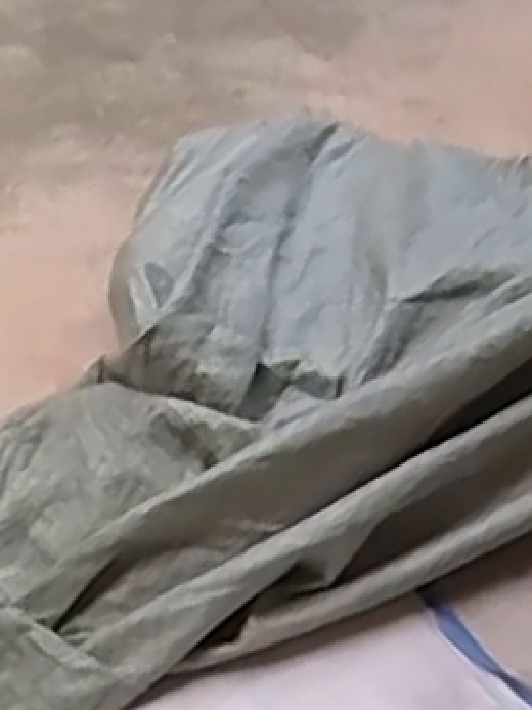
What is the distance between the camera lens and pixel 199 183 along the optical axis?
3.998ft

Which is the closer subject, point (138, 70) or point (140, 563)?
point (140, 563)

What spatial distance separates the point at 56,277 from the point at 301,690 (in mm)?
563

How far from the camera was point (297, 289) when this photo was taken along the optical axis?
3.835ft

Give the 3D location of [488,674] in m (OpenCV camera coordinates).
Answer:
(0.189, 0.271, 0.999)

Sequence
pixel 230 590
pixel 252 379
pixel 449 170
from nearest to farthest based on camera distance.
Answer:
1. pixel 230 590
2. pixel 252 379
3. pixel 449 170

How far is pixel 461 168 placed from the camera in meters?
1.276

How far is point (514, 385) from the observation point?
103.2 centimetres

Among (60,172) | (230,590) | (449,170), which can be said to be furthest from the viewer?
(60,172)

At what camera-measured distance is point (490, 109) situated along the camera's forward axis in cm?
179.2

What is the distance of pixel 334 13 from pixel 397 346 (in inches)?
35.66

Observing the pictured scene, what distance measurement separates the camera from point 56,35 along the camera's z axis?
1779 millimetres

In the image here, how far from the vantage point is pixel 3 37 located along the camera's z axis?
177.3 cm

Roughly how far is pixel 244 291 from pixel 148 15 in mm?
823

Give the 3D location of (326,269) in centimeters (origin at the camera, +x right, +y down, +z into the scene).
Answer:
(6.1, -8.6, 118.0)

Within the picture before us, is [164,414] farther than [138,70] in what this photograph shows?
No

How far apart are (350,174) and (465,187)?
134 mm

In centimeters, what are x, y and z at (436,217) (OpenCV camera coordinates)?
(17.8, -14.3, 122.0)

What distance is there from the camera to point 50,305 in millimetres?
1312

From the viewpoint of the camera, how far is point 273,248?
3.763ft

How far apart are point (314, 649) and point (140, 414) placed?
25.2 cm

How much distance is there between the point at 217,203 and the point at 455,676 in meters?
0.485

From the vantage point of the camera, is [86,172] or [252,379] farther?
[86,172]
